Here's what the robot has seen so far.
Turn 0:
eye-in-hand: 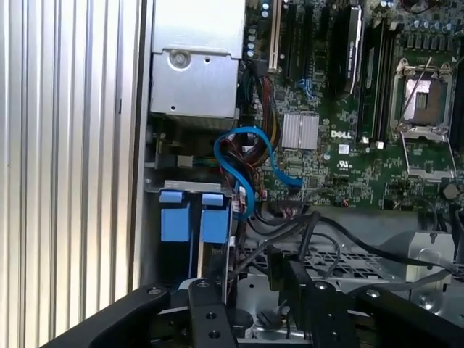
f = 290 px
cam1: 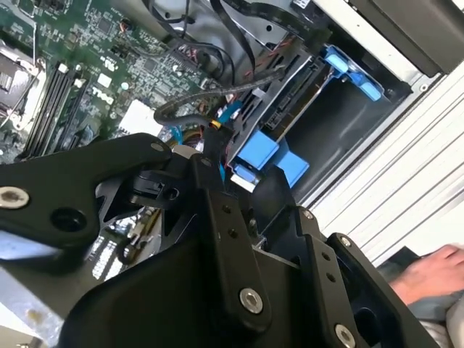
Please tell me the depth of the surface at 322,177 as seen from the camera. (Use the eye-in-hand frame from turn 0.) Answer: Looking through the camera, the surface at 322,177 is about 37.1 cm away.
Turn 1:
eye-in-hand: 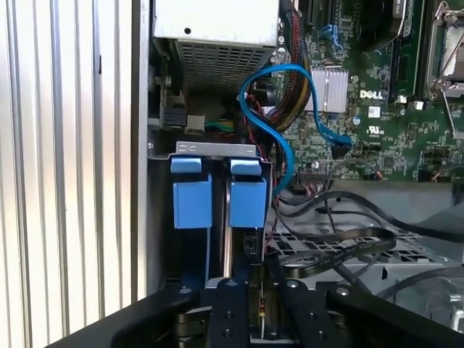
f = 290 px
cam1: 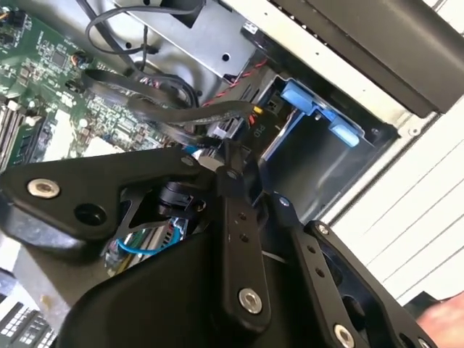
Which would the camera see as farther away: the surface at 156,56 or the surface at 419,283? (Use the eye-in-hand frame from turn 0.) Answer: Measured from the camera, the farther of the surface at 156,56 and the surface at 419,283 is the surface at 419,283.
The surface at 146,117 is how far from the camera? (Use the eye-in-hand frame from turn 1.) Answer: The distance between the lens and the surface at 146,117 is 14.2 cm.
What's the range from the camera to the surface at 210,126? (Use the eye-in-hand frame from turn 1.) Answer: The camera depth at the surface at 210,126 is 22.0 cm.
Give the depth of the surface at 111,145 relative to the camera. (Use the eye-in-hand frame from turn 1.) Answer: Along the camera's viewing axis, the surface at 111,145 is 29.5 cm out.
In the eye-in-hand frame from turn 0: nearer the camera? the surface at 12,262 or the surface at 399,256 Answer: When the surface at 12,262 and the surface at 399,256 are compared by distance to the camera, the closer is the surface at 399,256.
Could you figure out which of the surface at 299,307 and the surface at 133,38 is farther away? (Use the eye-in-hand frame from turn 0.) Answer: Depth comparison of the surface at 299,307 and the surface at 133,38: the farther is the surface at 133,38.
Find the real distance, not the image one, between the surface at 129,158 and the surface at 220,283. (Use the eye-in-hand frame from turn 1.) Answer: In the real scene, the surface at 129,158 and the surface at 220,283 are separated by 22.5 cm, point to point.
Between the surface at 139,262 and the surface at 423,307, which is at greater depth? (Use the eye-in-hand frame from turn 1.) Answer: Of the two, the surface at 139,262 and the surface at 423,307, the farther is the surface at 423,307.
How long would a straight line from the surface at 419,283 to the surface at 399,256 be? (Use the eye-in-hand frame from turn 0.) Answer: The real-world distance between the surface at 419,283 and the surface at 399,256 is approximately 4.6 cm.
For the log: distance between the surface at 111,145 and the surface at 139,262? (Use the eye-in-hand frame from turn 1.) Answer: Going straight from the surface at 111,145 to the surface at 139,262 covers 18.2 cm.
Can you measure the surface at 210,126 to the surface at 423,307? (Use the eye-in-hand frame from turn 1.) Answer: The actual distance between the surface at 210,126 and the surface at 423,307 is close to 21.2 cm.
